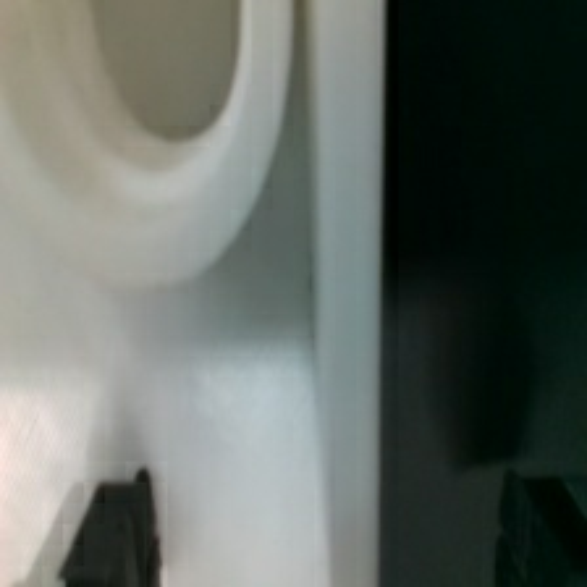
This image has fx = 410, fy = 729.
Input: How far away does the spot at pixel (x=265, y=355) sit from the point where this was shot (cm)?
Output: I'd estimate 8.7 cm.
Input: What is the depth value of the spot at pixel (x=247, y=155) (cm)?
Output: Close to 6.7 cm.
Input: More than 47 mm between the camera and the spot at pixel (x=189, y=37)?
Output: Yes.
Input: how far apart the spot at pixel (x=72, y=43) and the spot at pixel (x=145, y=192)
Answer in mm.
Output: Close to 19 mm.
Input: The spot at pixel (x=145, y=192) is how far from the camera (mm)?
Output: 71 mm.
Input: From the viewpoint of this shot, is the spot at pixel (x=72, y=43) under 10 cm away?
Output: Yes.
